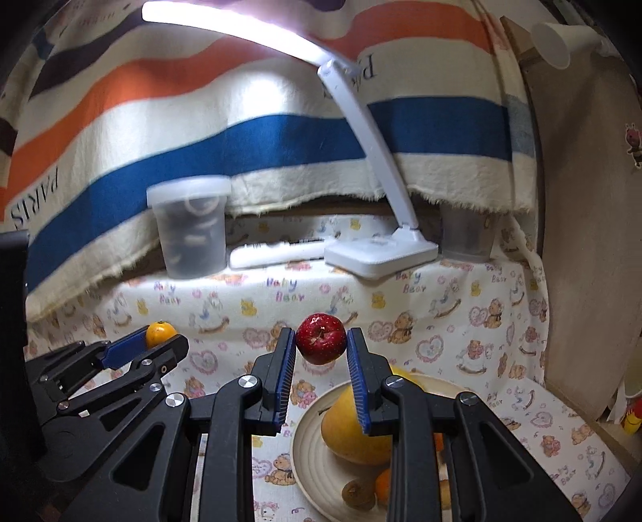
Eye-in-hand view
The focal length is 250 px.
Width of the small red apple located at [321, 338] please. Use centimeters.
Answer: 2.5
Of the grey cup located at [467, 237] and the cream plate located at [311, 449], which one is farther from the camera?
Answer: grey cup
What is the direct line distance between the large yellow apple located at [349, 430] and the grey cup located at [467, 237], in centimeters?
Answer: 26.3
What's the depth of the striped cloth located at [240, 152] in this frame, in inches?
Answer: 9.8
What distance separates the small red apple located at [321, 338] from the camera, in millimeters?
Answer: 115
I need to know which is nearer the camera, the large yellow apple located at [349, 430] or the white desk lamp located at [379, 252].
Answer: large yellow apple
